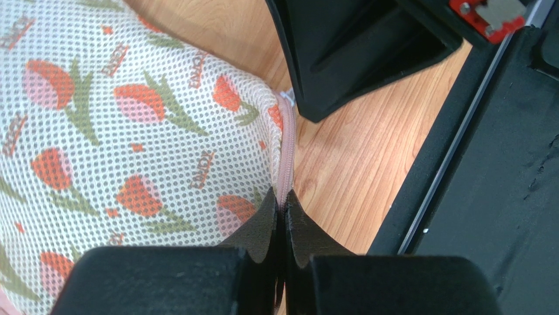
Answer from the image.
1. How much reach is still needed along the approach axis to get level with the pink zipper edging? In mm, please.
around 43 mm
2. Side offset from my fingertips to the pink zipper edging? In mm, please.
1 mm right
